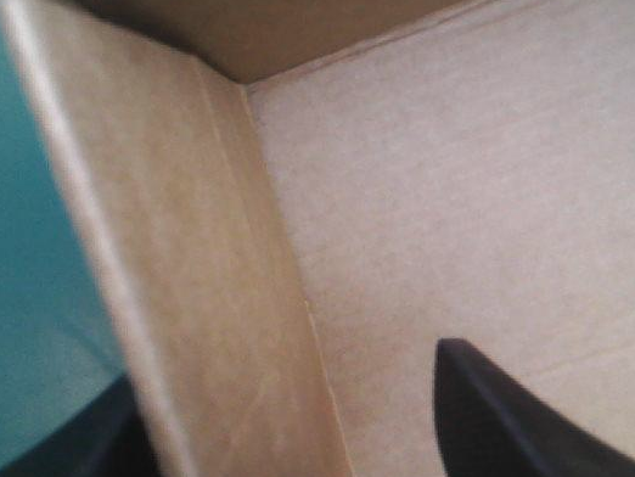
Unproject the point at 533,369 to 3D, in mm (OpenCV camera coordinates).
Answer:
(59, 36, 167)

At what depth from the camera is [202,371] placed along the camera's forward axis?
3.35 inches

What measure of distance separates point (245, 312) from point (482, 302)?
8.0 cm

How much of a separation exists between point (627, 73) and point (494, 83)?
0.032m

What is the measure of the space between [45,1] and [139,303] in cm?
3.7

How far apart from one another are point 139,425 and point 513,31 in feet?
0.421

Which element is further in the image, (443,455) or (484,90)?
(484,90)

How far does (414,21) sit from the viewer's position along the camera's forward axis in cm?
15.5

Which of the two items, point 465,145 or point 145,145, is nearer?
point 145,145

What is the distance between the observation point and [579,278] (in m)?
0.163

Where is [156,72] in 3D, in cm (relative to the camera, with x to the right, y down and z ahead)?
(-2.6, -2.7, 9.7)

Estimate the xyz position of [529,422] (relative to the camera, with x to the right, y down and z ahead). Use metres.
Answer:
(0.029, 0.026, 0.086)

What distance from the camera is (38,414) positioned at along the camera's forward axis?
0.178 meters

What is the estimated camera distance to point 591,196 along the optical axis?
16.0cm

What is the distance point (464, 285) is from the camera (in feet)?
0.542

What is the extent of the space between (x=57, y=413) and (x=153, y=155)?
0.400 ft

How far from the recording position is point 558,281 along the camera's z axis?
16.4 centimetres

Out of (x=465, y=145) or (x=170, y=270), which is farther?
(x=465, y=145)

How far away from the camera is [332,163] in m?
0.162

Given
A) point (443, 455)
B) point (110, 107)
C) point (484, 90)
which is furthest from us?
point (484, 90)

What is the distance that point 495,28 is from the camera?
0.155m

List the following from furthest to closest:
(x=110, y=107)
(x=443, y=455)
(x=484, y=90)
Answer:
(x=484, y=90), (x=443, y=455), (x=110, y=107)

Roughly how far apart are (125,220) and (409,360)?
4.43 inches
